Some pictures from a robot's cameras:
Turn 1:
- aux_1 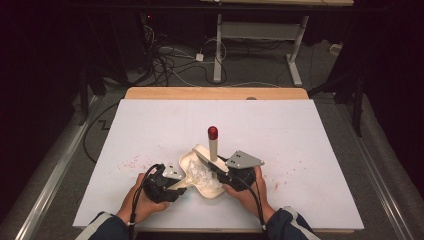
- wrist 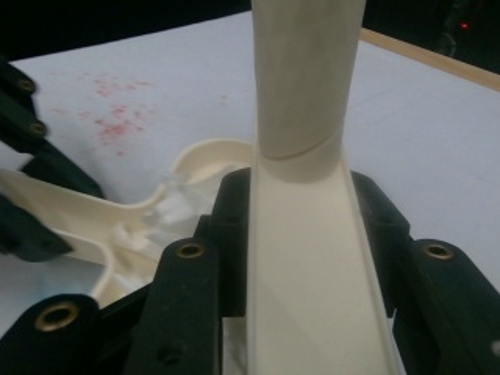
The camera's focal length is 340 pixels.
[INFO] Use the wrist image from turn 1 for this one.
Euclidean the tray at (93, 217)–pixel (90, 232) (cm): 0.8
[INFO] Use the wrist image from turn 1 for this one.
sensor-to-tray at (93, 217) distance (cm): 17.8
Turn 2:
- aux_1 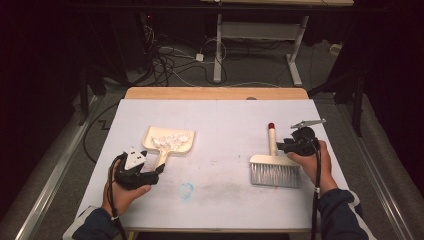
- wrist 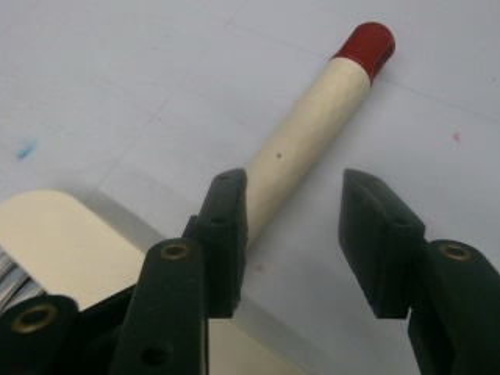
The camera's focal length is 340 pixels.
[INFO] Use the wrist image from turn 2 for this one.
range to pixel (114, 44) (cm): 19.6
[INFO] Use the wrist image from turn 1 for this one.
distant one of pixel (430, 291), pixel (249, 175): pixel (249, 175)
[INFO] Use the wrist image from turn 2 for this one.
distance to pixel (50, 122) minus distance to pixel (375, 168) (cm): 2.8
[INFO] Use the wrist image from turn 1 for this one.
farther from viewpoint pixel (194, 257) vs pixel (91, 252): pixel (91, 252)
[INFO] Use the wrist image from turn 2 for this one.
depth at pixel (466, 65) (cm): 16.8
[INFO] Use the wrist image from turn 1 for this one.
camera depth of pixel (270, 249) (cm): 7.8
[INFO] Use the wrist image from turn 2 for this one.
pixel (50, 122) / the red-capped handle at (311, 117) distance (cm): 13.3
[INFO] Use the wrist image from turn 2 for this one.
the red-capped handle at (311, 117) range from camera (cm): 14.4
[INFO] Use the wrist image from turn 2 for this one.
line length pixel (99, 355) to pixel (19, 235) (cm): 9.3
